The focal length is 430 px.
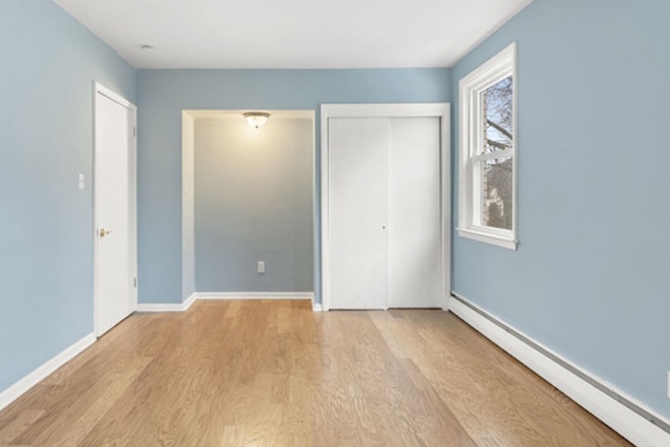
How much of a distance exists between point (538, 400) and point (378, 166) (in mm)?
2504

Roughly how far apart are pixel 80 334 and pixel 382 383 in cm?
221

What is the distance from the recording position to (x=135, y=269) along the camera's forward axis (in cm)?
412

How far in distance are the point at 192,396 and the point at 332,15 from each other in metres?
2.63

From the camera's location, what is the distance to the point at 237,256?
16.0ft

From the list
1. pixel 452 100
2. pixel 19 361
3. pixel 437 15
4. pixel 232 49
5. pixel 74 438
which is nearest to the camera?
pixel 74 438

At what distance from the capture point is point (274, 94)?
4.20 meters

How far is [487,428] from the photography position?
84.8 inches

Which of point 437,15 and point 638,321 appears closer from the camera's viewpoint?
point 638,321

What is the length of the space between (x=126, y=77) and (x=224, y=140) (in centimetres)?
122

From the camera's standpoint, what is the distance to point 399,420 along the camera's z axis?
7.26ft

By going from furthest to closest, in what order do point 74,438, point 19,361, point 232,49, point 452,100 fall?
point 452,100
point 232,49
point 19,361
point 74,438

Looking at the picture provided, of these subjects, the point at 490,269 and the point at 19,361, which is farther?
the point at 490,269

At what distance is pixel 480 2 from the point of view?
2.83m

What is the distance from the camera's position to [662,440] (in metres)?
1.91

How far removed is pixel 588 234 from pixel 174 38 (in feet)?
10.6

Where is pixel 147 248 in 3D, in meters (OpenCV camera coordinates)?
(-1.86, 0.24, 4.17)

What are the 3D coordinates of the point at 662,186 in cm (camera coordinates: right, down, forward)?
(141, -16, 191)

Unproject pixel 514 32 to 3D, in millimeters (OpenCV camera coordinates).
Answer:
(1286, -1376, 3064)

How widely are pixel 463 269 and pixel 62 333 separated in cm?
333

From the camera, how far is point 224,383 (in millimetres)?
2609

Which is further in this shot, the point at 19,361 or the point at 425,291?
the point at 425,291

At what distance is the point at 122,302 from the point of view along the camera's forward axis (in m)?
3.89
